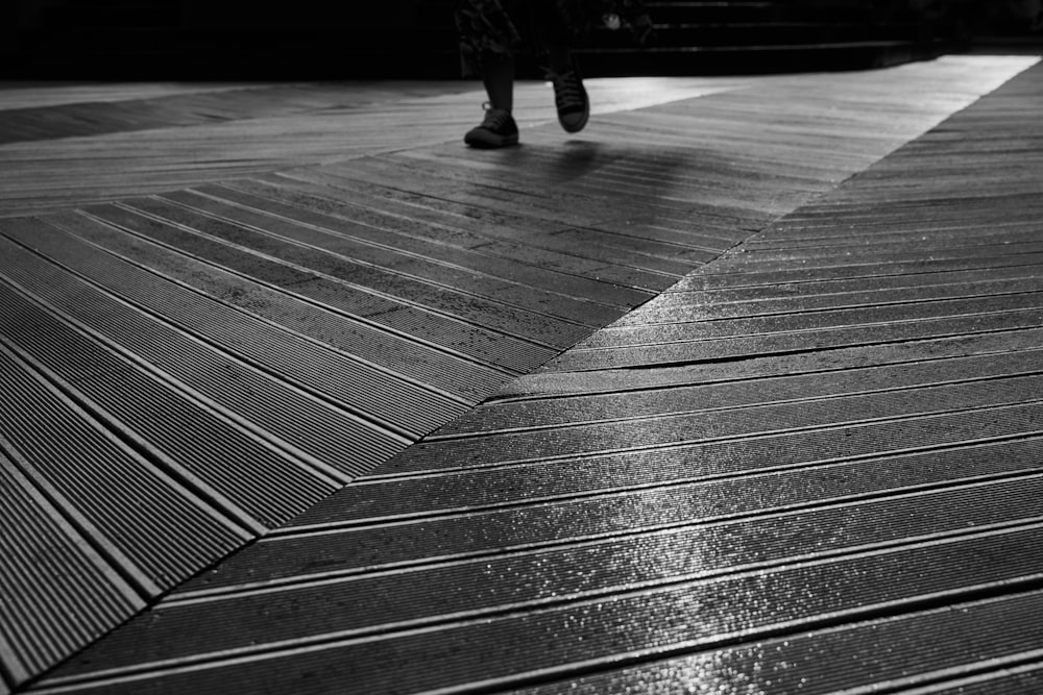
the grooved decking board at (296, 313) observed depth (metres): 3.12
